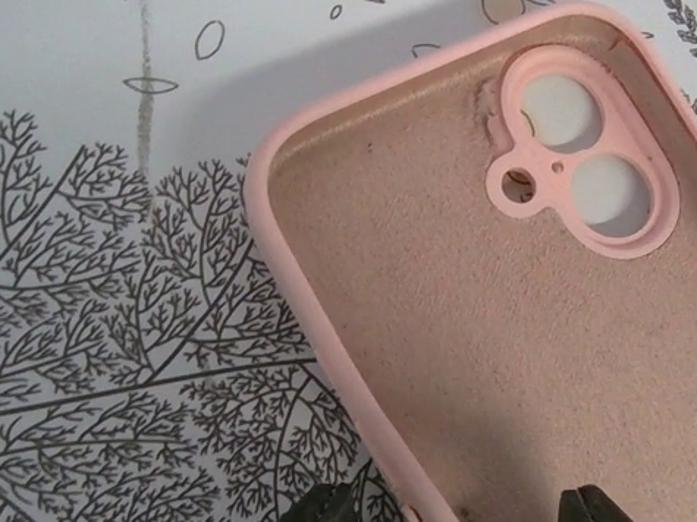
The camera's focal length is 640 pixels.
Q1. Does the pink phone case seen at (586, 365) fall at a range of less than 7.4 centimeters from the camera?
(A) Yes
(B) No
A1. B

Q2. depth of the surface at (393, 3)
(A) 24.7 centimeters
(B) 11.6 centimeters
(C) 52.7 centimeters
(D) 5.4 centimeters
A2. B

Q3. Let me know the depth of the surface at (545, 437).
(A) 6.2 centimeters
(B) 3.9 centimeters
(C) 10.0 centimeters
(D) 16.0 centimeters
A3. C

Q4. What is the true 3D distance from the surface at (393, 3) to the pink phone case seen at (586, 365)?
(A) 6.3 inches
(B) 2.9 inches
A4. B

